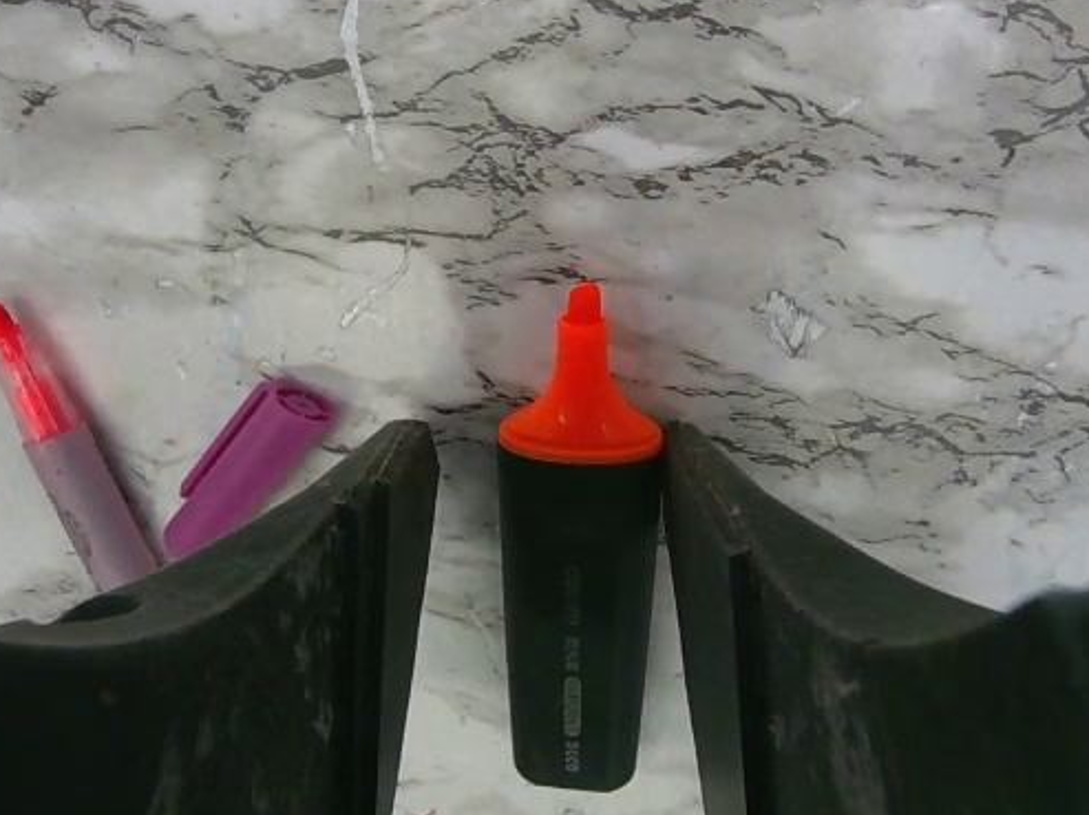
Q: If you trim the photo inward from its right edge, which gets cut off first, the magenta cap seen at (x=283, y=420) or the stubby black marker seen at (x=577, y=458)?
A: the stubby black marker
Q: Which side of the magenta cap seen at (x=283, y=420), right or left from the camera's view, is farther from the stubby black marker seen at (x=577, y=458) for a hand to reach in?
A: left
